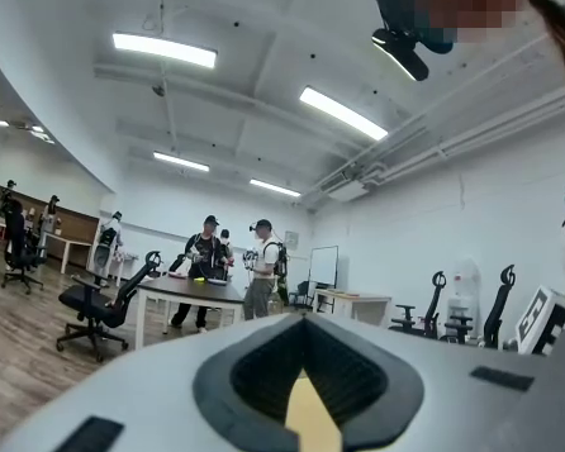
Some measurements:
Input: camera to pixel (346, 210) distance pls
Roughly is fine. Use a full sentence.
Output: Looking through the camera, pixel (346, 210) is about 4.4 m away.
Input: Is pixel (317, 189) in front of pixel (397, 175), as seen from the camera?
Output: no
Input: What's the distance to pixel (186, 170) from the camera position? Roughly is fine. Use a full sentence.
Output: The range from the camera to pixel (186, 170) is 4.5 m.
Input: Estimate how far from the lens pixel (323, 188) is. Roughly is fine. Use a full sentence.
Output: Along the camera's viewing axis, pixel (323, 188) is 4.1 m out.
